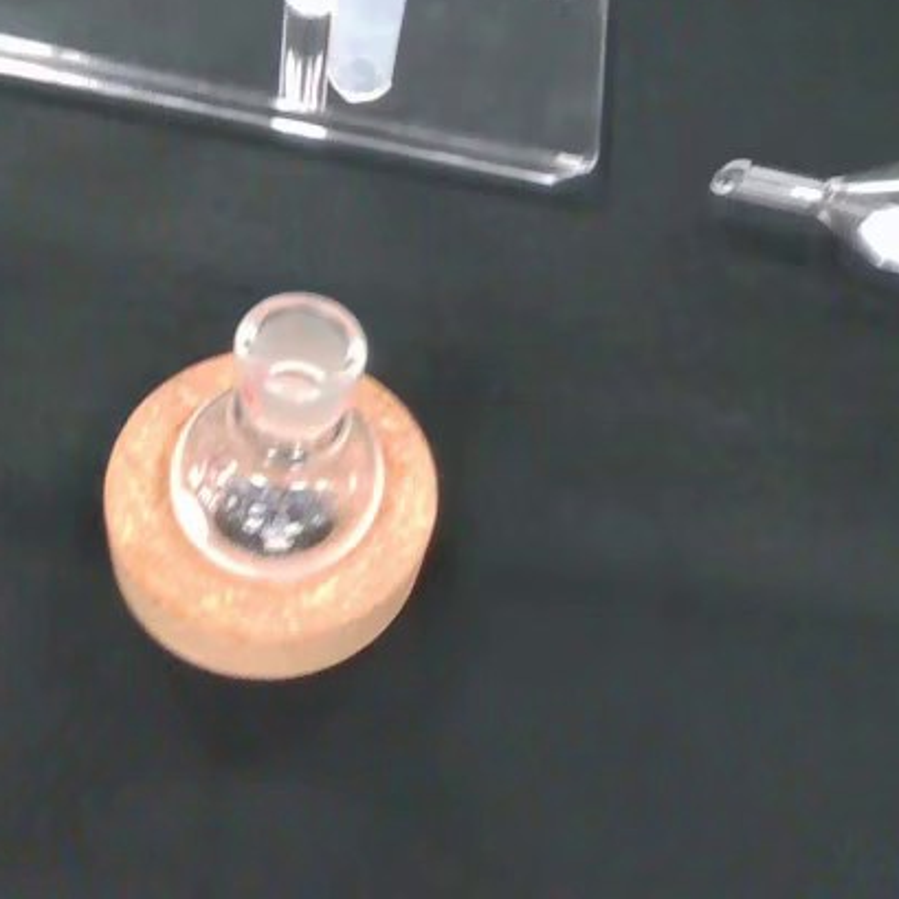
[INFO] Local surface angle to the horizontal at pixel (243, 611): 14°
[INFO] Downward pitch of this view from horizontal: 61°
